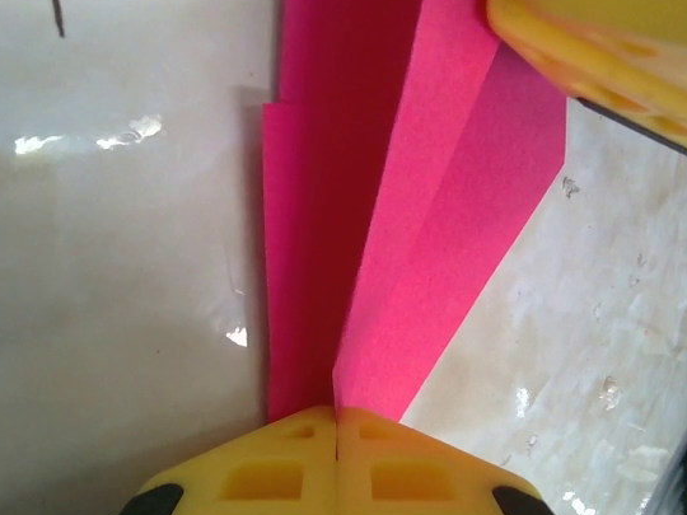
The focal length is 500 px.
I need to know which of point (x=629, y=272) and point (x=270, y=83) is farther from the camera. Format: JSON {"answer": "point (x=629, y=272)"}
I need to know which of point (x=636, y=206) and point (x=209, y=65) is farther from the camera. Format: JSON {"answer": "point (x=636, y=206)"}
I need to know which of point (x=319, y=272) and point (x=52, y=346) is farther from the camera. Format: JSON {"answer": "point (x=319, y=272)"}
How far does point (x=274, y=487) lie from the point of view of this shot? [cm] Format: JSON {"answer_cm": 7.2}
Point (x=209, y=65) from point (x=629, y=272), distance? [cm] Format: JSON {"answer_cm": 19.0}
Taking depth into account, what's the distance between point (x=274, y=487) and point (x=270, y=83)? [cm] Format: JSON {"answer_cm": 6.1}
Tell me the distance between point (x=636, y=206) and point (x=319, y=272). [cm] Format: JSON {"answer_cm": 16.7}
